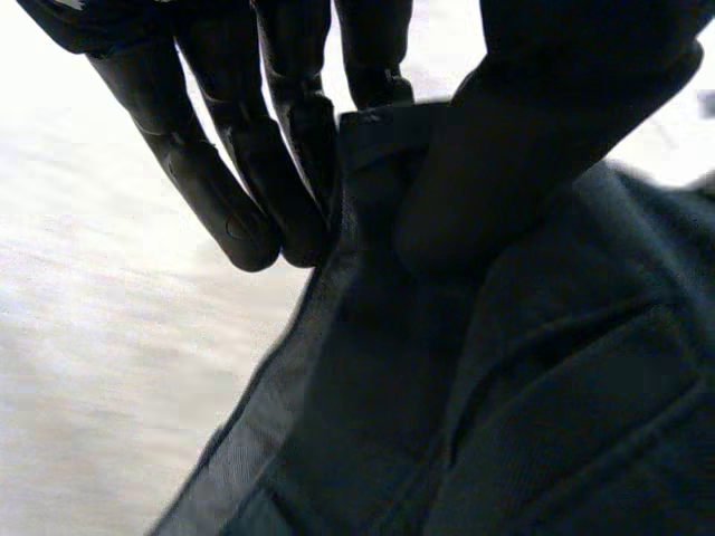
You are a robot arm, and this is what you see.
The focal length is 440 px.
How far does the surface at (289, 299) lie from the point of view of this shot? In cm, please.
65.3

